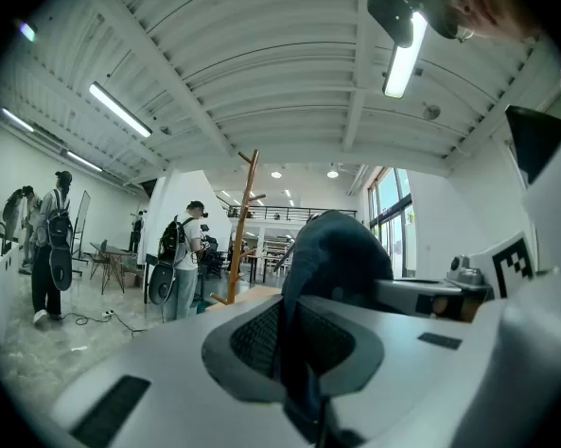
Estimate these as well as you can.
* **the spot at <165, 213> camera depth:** 248.3 cm
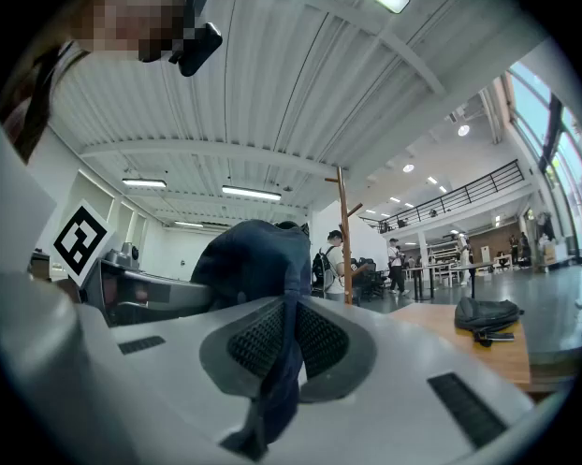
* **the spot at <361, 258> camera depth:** 370.7 cm
